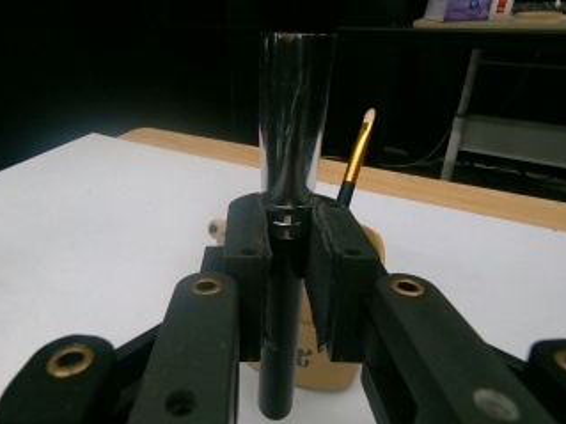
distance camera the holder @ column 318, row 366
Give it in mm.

The depth is 199 millimeters.

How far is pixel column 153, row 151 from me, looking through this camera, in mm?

Depth: 519 millimeters.

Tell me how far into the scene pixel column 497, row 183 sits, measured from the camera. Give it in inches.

I'd estimate 72.2 inches.

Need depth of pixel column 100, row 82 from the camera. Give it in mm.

The depth is 1271 millimeters.

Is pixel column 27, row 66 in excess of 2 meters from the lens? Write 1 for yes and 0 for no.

0

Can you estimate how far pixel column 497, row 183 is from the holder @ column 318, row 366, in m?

They're about 1.904 meters apart.

